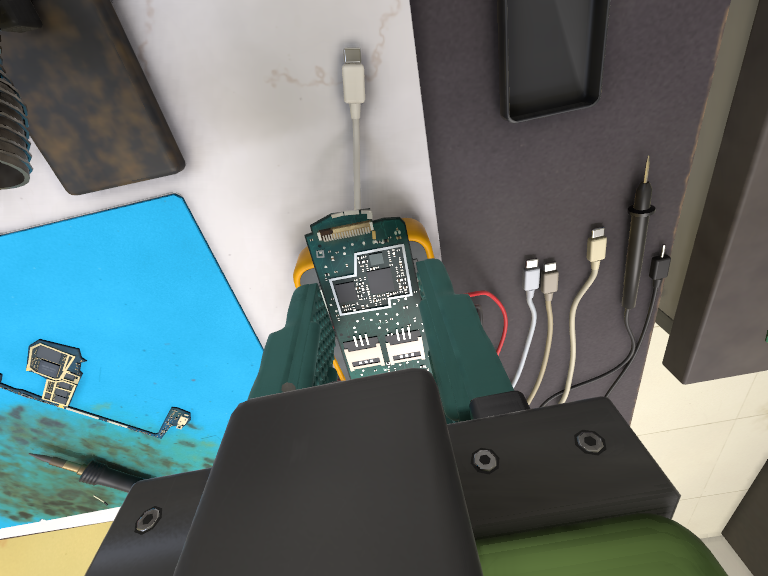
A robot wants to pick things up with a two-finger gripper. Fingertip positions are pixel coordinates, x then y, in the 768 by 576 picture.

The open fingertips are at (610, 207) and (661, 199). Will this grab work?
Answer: Yes

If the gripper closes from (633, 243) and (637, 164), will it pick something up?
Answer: No

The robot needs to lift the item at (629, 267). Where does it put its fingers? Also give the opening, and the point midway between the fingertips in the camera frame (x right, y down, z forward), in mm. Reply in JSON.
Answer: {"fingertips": [[596, 272], [663, 241]], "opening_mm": 46, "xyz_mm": [166, -21, 253]}

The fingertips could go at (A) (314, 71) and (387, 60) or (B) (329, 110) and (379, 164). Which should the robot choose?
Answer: A

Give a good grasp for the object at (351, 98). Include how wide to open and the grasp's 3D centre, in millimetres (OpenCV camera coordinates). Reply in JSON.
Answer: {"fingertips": [[307, 147], [402, 140]], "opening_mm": 50, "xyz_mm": [-15, -76, 197]}

